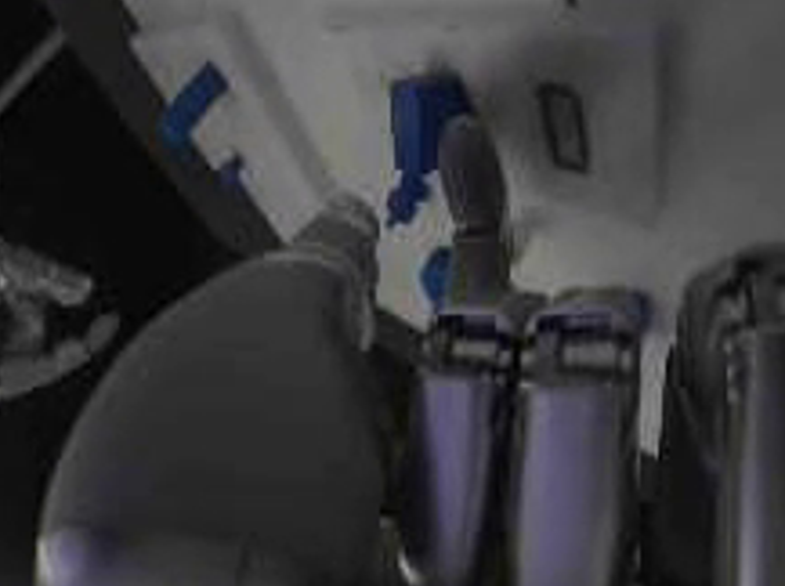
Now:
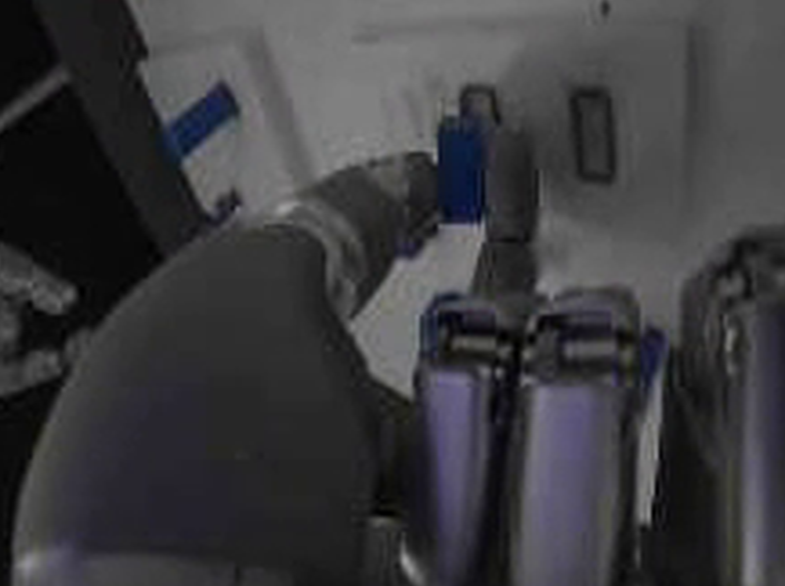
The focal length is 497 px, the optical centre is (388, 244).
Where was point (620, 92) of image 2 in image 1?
[589, 90]
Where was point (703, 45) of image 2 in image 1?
[676, 42]
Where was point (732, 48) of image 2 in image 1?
[708, 47]
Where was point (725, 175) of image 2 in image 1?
[704, 168]
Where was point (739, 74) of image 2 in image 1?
[716, 73]
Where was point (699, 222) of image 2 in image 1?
[680, 208]
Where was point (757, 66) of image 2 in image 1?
[735, 67]
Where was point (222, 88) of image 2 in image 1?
[211, 69]
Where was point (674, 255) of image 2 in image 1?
[653, 238]
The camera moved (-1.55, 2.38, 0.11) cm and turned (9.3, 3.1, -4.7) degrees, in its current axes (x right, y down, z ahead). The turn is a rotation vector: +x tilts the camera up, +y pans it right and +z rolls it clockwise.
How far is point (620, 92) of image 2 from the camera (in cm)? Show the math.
Match in image 1: (589, 90)
Lens distortion: too large to triangulate
Estimated depth ~ 11.6 cm
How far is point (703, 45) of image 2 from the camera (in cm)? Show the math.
Match in image 1: (676, 42)
Lens distortion: too large to triangulate
Estimated depth ~ 10.1 cm
